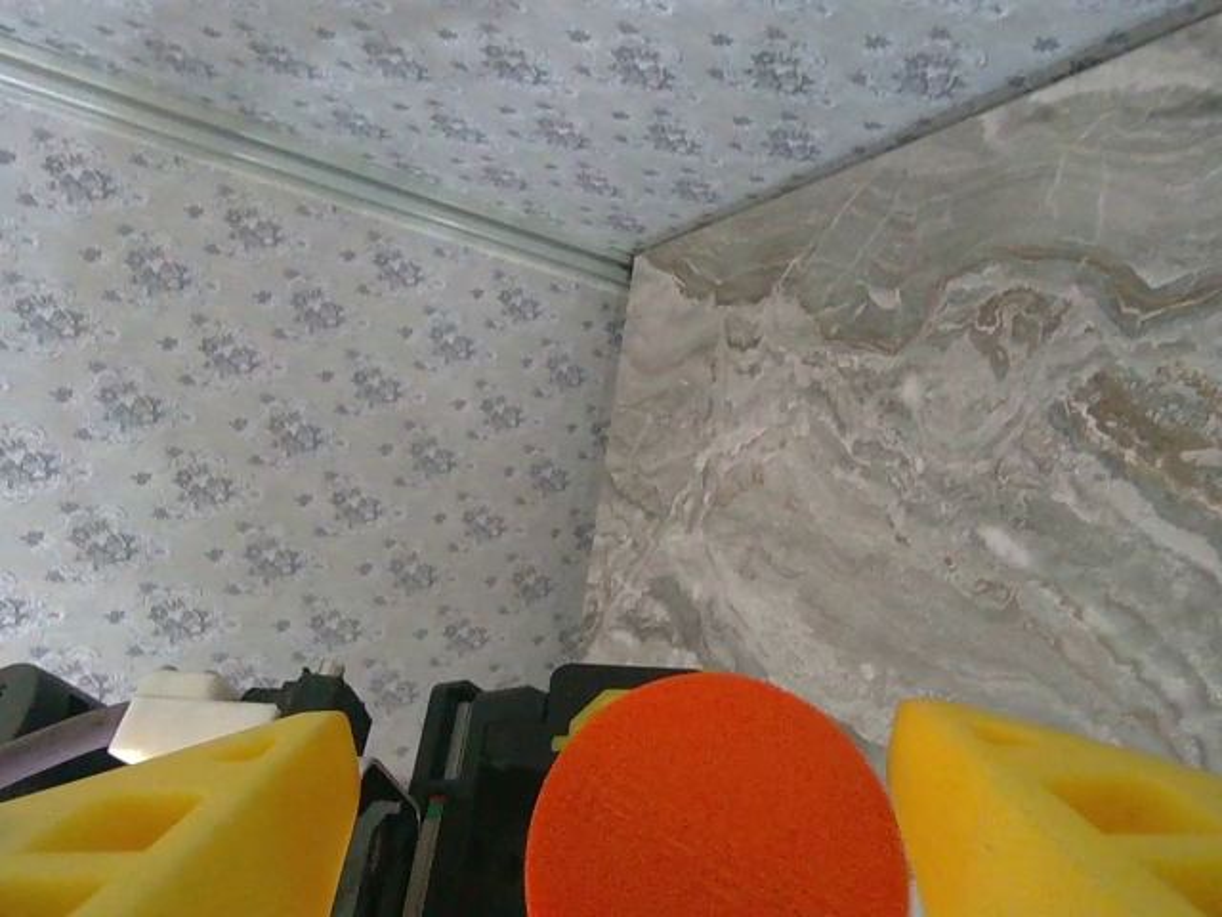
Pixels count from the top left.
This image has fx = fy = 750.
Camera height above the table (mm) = 374
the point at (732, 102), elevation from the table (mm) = 98
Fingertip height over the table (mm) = 321
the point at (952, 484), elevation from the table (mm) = 0
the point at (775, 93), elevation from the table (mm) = 85
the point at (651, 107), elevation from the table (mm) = 133
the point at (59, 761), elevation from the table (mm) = 385
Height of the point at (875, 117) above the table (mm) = 21
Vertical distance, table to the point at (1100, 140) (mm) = 0
